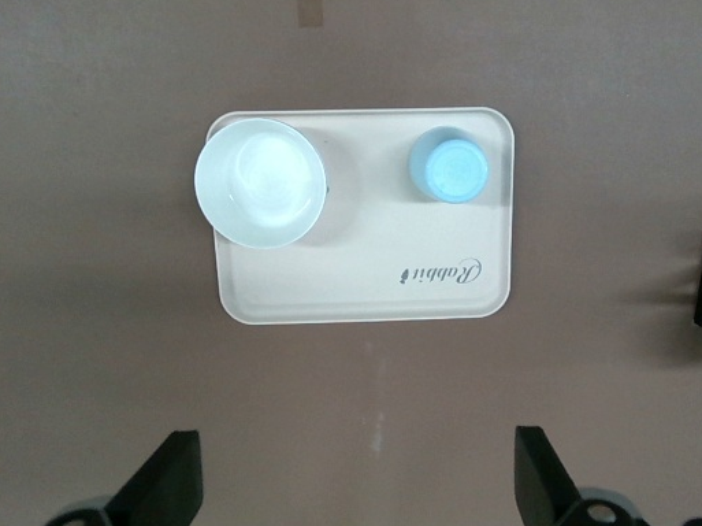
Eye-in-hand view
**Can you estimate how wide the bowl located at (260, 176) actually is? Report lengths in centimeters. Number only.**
12.0

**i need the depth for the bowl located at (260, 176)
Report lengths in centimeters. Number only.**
52.5

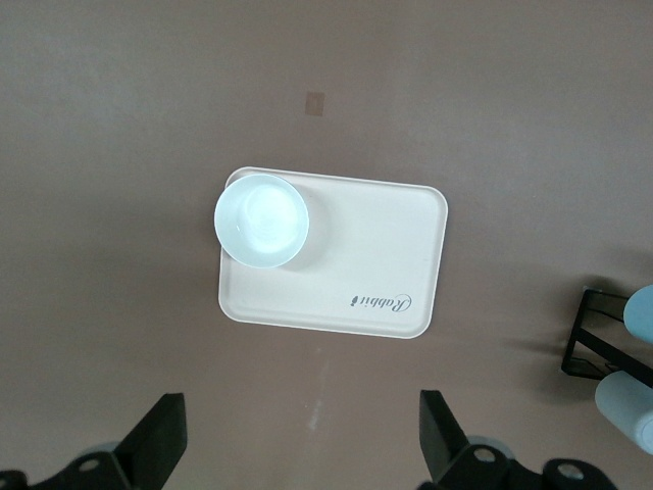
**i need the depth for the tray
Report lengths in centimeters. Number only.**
56.7

